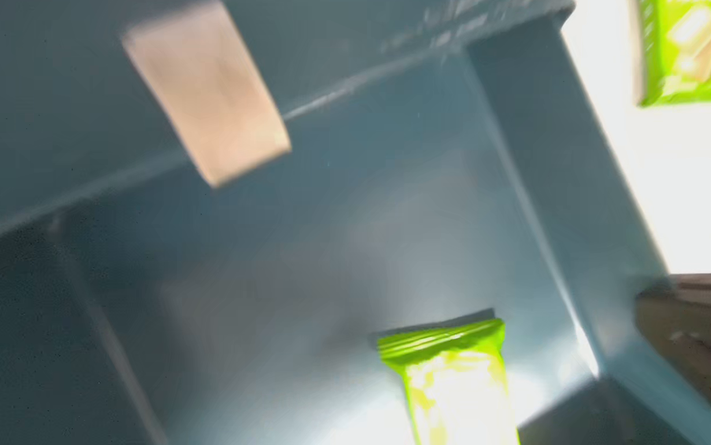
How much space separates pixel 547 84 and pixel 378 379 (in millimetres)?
132

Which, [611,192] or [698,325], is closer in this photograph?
[698,325]

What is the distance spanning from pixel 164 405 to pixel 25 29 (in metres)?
0.146

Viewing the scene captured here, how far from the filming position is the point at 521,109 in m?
0.156

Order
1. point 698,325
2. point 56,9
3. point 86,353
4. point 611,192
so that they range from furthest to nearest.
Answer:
1. point 86,353
2. point 611,192
3. point 698,325
4. point 56,9

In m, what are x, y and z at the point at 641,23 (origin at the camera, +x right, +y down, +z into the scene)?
(0.150, -0.098, 0.188)

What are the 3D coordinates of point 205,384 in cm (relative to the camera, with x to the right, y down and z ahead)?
(-6.1, 6.3, 16.7)

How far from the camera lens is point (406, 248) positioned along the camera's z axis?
6.80 inches

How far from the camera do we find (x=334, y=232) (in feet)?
0.564

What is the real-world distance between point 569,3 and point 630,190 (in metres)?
0.061

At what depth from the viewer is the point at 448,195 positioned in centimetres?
17.3

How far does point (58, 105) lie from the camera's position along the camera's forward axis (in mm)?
70

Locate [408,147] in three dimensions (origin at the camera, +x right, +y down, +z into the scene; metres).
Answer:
(0.025, -0.031, 0.173)

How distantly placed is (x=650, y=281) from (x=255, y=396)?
160mm

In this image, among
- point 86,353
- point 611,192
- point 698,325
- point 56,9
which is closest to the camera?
point 56,9

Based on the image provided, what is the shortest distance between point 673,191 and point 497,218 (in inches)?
3.96

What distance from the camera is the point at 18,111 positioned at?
68 millimetres

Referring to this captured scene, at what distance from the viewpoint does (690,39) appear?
0.175 m

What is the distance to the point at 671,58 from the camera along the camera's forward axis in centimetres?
17.5

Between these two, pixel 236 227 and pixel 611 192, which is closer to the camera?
pixel 611 192

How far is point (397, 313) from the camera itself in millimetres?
170

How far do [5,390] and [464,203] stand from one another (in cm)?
16.4
